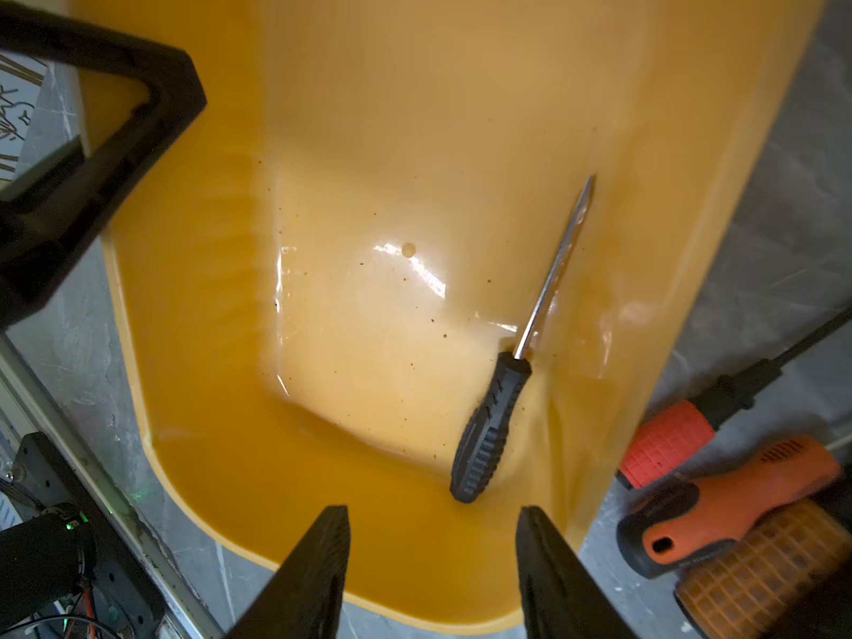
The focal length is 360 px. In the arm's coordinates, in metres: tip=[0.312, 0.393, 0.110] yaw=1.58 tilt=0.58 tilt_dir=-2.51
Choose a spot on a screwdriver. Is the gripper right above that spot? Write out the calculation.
Screwdriver: at (489, 432)
Where the gripper would land: (479, 440)
Offset right in the picture ≈ 0.004 m
Offset up in the picture ≈ 0.004 m
Picture right, in the arm's axes = (cos(yaw), sin(yaw)) = (cos(1.58), sin(1.58)) = (-0.009, 1.000)
Picture up, in the arm's axes = (-sin(yaw), cos(yaw)) = (-1.000, -0.009)
Move = offset right × picture right + offset up × picture up = 0.004 × (-0.009, 1.000) + 0.004 × (-1.000, -0.009) = (-0.004, 0.004) m
Goal = tip + move = (0.312, 0.393) + (-0.004, 0.004) = (0.308, 0.397) m
Distance to move = √((-0.004)² + 0.004²) = 0.006 m
Lined up (within 0.02 m)? 0.006 < 0.02, so yes
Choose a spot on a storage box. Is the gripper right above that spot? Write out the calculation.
Storage box: at (401, 139)
Where the gripper would land: (479, 440)
Offset right in the picture ≈ -0.030 m
Offset up in the picture ≈ 0.122 m
Picture right, in the arm's axes = (cos(yaw), sin(yaw)) = (cos(1.58), sin(1.58)) = (-0.009, 1.000)
Picture up, in the arm's axes = (-sin(yaw), cos(yaw)) = (-1.000, -0.009)
Move = offset right × picture right + offset up × picture up = -0.030 × (-0.009, 1.000) + 0.122 × (-1.000, -0.009) = (-0.122, -0.031) m
Goal = tip + move = (0.312, 0.393) + (-0.122, -0.031) = (0.190, 0.362) m
Distance to move = √((-0.122)² + (-0.031)²) = 0.126 m
Lined up (within 0.02 m)? 0.126 ≥ 0.02, so no
